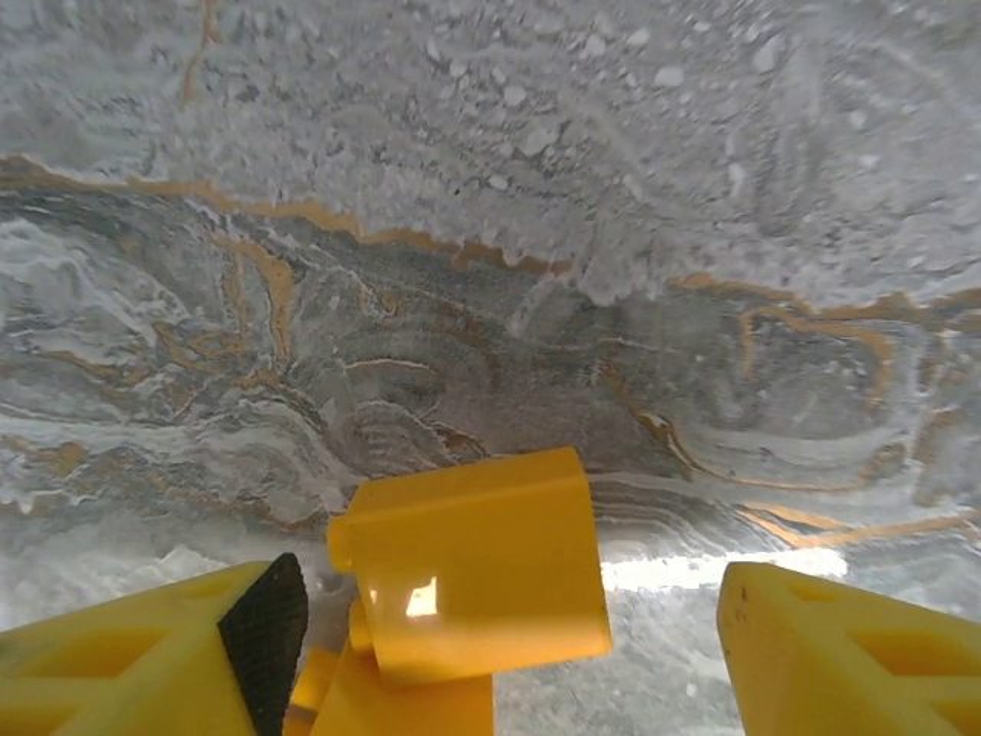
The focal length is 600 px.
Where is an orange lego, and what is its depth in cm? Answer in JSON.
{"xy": [471, 560], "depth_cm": 9.3}
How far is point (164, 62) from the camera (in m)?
0.092
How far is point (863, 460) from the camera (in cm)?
10.9
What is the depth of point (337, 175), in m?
0.096
